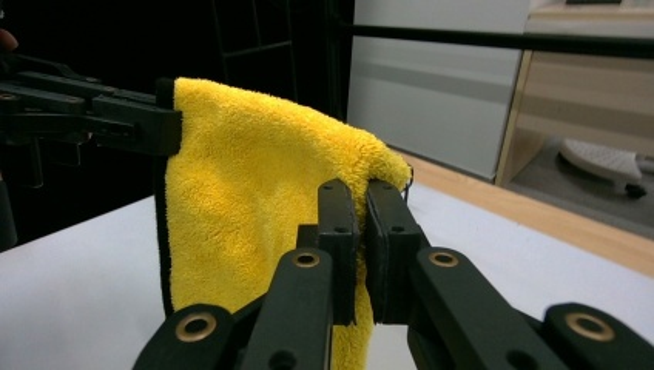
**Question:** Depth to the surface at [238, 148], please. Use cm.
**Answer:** I'd estimate 16.6 cm.

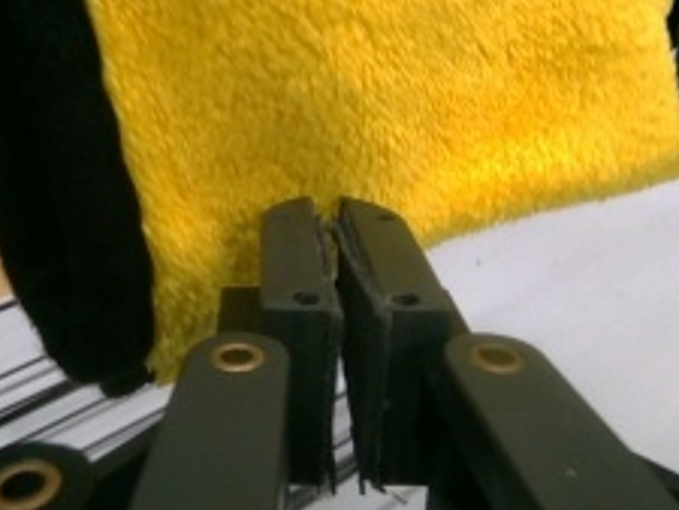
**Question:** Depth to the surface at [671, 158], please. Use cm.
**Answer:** I'd estimate 14.7 cm.

